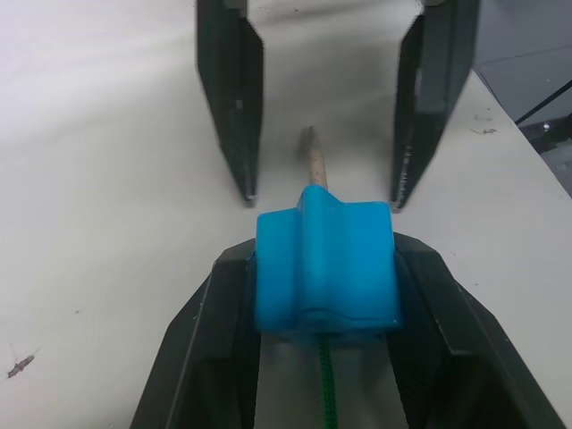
- Range to the point at (x=376, y=296)? Roughly is fine.
- 7 cm
- How far is the point at (x=259, y=133) from where the picture was taken? Roughly is fine.
- 11 cm
- What's the distance from my viewpoint to the point at (x=517, y=164)? Roughly is fine.
- 11 cm
- Taking depth into account, what's the distance between the point at (x=517, y=164) and the point at (x=357, y=189)? Roughly is fine.
- 5 cm
- depth of the point at (x=259, y=384)
Roughly is fine.
- 9 cm
- Which is nearer in depth, the point at (x=357, y=189) or the point at (x=350, y=332)?
- the point at (x=350, y=332)
